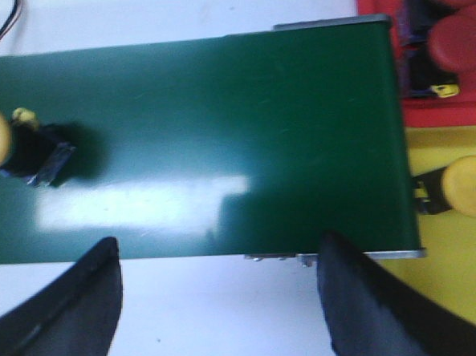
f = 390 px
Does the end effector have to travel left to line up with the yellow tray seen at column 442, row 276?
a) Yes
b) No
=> b
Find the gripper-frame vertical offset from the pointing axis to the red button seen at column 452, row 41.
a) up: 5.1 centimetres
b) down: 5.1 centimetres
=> a
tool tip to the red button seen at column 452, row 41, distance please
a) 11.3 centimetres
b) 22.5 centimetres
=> b
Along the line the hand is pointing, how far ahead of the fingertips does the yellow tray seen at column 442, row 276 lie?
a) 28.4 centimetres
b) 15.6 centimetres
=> b
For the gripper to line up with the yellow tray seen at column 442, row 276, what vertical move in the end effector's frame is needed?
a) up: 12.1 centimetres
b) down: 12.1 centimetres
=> b
